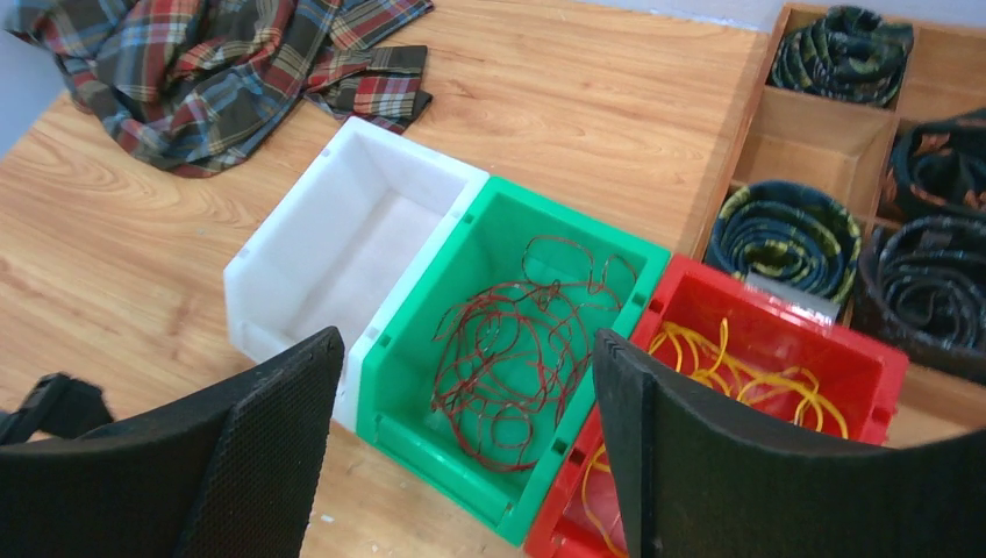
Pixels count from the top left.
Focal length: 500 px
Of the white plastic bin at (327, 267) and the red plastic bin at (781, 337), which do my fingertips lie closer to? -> red plastic bin
